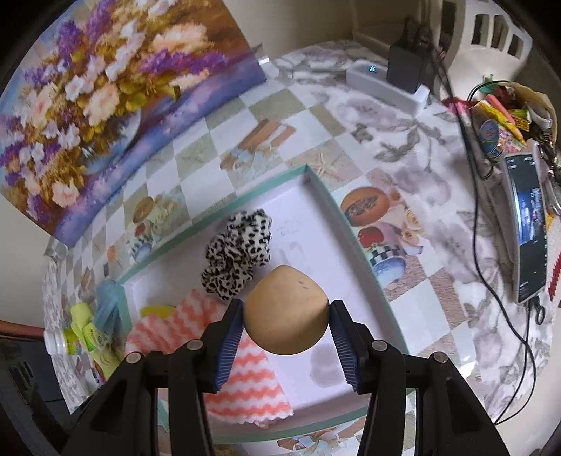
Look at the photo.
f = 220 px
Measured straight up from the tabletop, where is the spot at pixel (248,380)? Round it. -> The spot at pixel (248,380) is 0.03 meters above the tabletop.
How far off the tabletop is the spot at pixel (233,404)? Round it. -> Measured up from the tabletop, the spot at pixel (233,404) is at 0.04 meters.
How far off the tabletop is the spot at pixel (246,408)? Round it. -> Measured up from the tabletop, the spot at pixel (246,408) is at 0.04 meters.
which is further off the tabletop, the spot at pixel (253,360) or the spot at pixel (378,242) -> Of the spot at pixel (253,360) and the spot at pixel (378,242), the spot at pixel (253,360) is higher.
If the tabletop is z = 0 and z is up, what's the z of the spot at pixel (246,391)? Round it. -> The spot at pixel (246,391) is 0.04 meters above the tabletop.
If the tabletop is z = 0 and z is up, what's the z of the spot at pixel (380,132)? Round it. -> Measured up from the tabletop, the spot at pixel (380,132) is at 0.00 meters.
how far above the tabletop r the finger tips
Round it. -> The fingertips are 0.07 meters off the tabletop.
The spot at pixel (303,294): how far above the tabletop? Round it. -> The spot at pixel (303,294) is 0.09 meters above the tabletop.
